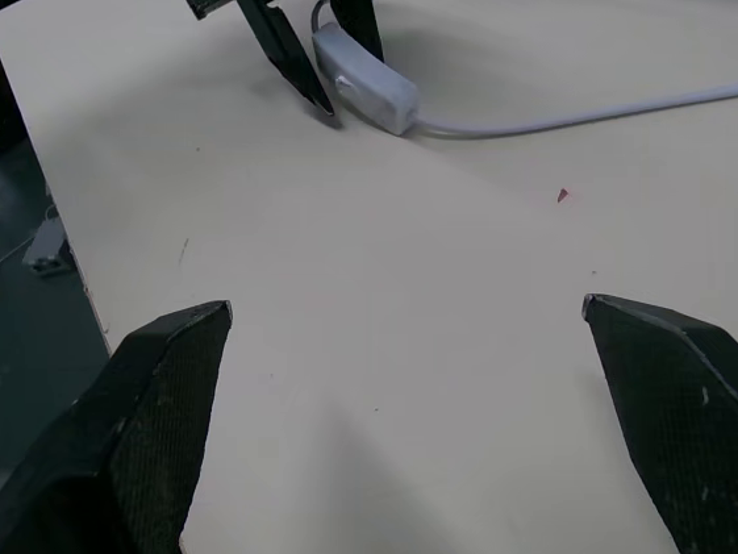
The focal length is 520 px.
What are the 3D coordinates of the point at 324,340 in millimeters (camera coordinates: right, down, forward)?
(-14, 20, 167)

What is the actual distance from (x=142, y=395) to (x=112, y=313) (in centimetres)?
15.4

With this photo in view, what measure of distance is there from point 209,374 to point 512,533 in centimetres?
8.0

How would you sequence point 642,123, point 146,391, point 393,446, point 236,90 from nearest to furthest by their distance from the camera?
point 146,391 < point 393,446 < point 642,123 < point 236,90

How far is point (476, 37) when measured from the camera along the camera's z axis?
262mm

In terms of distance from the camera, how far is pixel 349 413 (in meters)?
0.15

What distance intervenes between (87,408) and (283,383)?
0.10 meters

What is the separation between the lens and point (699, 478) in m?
0.07

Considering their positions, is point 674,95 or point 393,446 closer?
point 393,446

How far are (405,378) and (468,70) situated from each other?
0.16 meters

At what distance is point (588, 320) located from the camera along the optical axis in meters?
0.10

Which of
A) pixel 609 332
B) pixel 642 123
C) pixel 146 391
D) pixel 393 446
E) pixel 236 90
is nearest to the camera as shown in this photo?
pixel 146 391

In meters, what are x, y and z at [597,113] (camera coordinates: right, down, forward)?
(0.092, -0.065, 0.208)

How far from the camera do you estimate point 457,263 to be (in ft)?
0.57

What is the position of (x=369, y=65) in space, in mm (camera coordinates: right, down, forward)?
(0, -95, 230)

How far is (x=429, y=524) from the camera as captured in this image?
0.13 metres

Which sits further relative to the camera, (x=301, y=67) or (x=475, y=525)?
(x=301, y=67)

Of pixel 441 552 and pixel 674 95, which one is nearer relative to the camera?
pixel 441 552

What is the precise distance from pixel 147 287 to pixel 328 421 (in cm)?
10.0

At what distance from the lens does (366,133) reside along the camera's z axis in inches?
9.05

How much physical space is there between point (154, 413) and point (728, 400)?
0.07 meters

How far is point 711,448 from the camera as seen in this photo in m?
0.07

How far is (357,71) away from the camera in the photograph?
0.23 metres
